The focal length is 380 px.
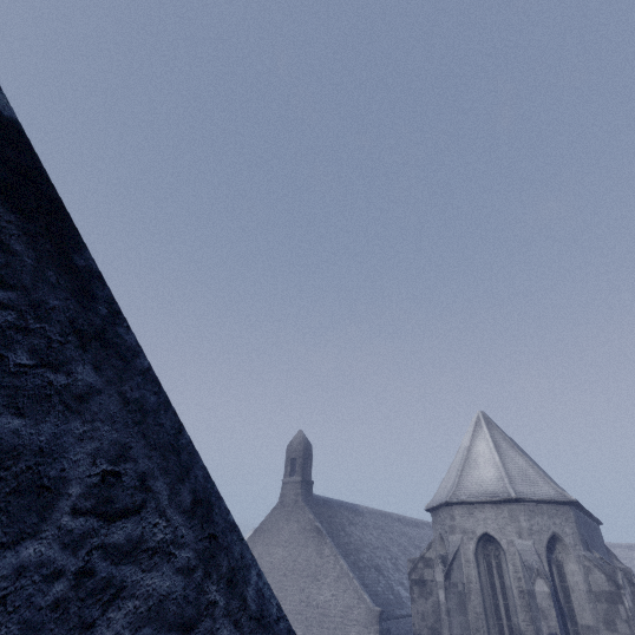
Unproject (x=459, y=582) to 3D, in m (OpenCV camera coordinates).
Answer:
(5.72, 10.53, 15.54)

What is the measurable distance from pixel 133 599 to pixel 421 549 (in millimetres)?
37946

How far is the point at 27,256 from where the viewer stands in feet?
5.40

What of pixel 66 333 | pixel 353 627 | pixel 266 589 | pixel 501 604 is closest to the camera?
pixel 66 333

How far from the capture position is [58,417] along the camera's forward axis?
61.7 inches

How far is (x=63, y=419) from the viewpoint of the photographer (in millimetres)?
1576

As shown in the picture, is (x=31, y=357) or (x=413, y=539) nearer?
(x=31, y=357)

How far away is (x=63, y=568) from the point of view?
4.75ft

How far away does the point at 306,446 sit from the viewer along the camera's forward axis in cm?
2821

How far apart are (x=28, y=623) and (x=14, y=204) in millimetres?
1588

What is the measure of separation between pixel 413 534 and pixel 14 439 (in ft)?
133

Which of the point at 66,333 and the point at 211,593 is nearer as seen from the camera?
the point at 66,333

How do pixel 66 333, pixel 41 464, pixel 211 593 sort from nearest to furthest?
1. pixel 41 464
2. pixel 66 333
3. pixel 211 593

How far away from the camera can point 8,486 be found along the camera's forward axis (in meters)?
1.40

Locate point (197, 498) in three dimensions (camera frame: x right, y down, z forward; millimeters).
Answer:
(-589, 893, 1945)

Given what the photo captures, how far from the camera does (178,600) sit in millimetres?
1712

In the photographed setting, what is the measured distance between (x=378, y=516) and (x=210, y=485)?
36.1 m

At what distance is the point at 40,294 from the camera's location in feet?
5.39

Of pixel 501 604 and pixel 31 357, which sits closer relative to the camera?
pixel 31 357

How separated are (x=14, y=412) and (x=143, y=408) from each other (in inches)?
19.6

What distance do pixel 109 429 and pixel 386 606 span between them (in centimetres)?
2558

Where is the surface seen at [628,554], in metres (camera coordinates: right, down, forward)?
(46.00, 34.72, 56.47)

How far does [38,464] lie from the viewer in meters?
1.48
